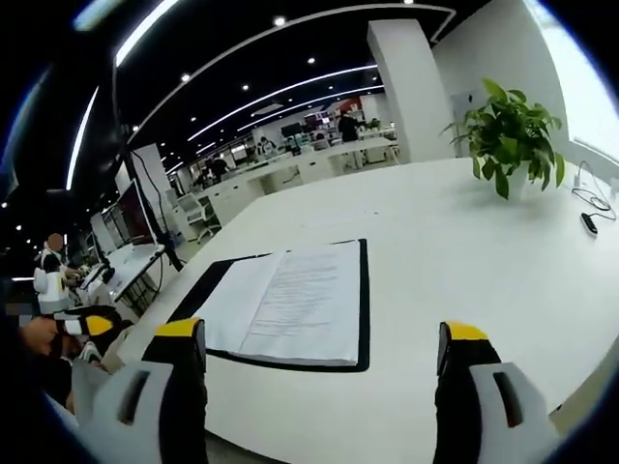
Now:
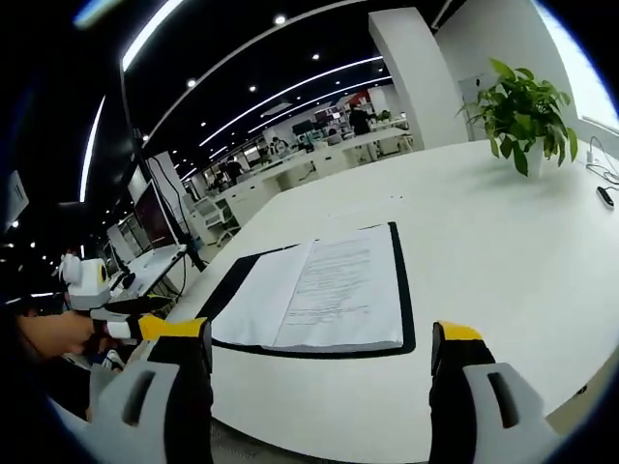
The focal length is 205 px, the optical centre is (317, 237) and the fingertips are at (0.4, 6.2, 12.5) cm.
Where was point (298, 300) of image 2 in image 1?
[264, 311]
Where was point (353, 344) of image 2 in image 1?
[310, 359]
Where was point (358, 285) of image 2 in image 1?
[322, 302]
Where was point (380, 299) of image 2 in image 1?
[341, 317]
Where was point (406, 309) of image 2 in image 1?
[364, 329]
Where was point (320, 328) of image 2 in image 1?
[282, 340]
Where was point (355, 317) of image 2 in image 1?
[315, 333]
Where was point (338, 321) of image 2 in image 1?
[300, 335]
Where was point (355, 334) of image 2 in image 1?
[314, 349]
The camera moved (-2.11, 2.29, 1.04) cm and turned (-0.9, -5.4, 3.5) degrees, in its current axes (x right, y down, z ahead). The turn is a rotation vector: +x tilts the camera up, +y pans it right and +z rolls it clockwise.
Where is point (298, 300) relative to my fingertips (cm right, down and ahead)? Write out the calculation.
In image 1: (264, 311)
Lens distortion: small
With the camera's turn undone = (264, 311) rotated by (0.9, 5.4, -3.5) degrees = (289, 308)
Shift in x = 289 - 298 = -9 px, too small to triangulate
Depth ≈ 34.4 cm
Right of the camera ≈ -3.4 cm
Down from the camera ≈ 11.0 cm
Offset = (right, down, depth) - fingertips = (-3.4, 11.0, 34.4) - (0.4, 6.2, 12.5) = (-3.8, 4.8, 21.9) cm
Between the fingers? no
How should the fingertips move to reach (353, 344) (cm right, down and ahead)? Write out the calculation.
In image 1: (310, 359)
Lens distortion: too large to triangulate
Depth ≈ 22.7 cm
Right of the camera ≈ 4.4 cm
Down from the camera ≈ 13.4 cm
Offset = (right, down, depth) - fingertips = (4.4, 13.4, 22.7) - (0.4, 6.2, 12.5) = (4.0, 7.2, 10.2) cm
Between the fingers? no
